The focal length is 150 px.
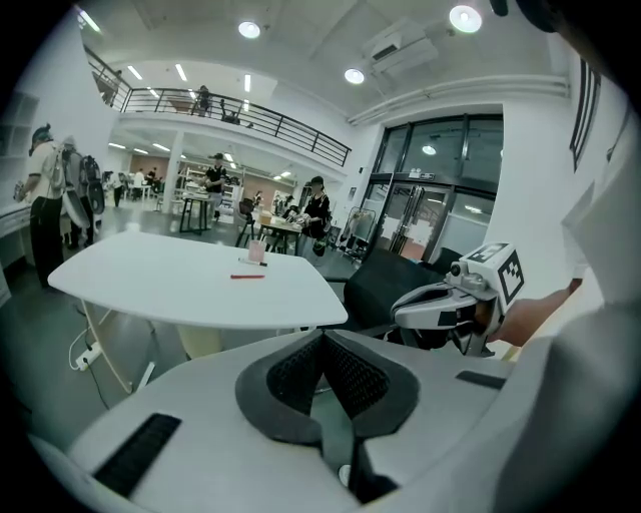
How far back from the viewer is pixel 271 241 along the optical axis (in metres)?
2.190

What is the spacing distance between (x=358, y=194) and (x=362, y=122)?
2.933m

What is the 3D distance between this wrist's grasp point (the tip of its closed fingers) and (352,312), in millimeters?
1132

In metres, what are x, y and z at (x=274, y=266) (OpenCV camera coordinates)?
(-0.251, 0.060, 0.795)

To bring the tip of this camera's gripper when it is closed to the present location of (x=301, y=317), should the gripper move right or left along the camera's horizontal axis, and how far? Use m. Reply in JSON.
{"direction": "left", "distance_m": 0.074}

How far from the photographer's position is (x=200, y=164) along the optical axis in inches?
173.81

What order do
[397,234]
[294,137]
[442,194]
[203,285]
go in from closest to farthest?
[203,285] → [442,194] → [397,234] → [294,137]

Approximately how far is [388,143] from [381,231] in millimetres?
3131

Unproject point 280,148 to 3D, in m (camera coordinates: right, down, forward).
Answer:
(-1.241, -3.252, 3.993)

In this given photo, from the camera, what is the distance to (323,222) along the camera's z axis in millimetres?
2319

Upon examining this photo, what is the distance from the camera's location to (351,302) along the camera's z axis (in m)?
1.134

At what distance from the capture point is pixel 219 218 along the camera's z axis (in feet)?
14.413

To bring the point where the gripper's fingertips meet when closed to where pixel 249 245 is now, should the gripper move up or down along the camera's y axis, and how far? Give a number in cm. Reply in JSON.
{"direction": "up", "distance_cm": 10.0}

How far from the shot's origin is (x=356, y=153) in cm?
476.7

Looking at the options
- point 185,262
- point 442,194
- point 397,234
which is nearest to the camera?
point 185,262

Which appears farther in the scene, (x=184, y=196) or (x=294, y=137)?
(x=294, y=137)

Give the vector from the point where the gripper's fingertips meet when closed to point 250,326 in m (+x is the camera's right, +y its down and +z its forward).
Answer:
(-0.210, 0.150, 0.276)

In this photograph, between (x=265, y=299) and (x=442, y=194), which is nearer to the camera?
(x=265, y=299)

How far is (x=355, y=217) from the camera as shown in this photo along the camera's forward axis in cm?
456.4

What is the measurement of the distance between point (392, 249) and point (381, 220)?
92.1 centimetres

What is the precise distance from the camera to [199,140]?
328.9 cm

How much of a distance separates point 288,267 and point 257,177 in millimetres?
6784

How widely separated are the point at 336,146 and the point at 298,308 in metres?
5.963

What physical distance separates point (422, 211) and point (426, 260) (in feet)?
3.688

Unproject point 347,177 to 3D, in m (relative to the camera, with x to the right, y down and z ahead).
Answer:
(0.912, -2.772, 5.047)

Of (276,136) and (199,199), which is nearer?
(199,199)

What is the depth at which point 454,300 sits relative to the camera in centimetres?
14.7
